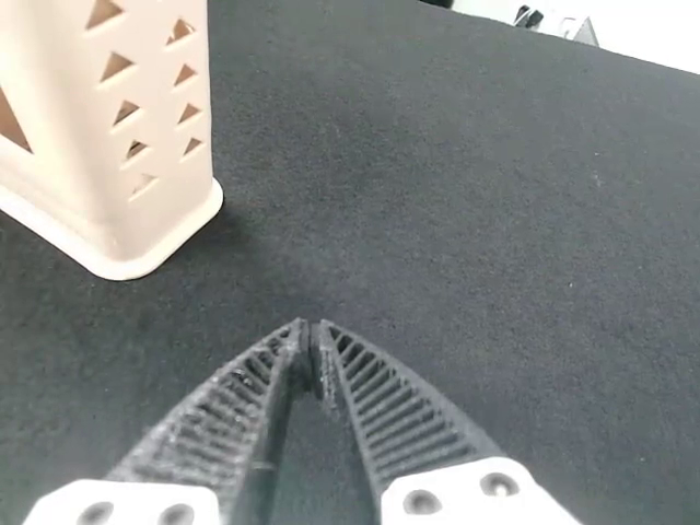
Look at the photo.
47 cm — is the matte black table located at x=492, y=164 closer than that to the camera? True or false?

true

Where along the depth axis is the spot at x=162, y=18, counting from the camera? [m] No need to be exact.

0.15 m from the camera.

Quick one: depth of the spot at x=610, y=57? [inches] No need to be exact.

Roughly 14 in from the viewpoint.

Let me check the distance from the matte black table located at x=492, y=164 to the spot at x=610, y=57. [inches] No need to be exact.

My estimate is 7 in.

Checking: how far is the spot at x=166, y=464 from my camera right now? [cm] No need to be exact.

Looks like 9 cm.

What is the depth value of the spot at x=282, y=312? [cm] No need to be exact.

Depth: 21 cm.

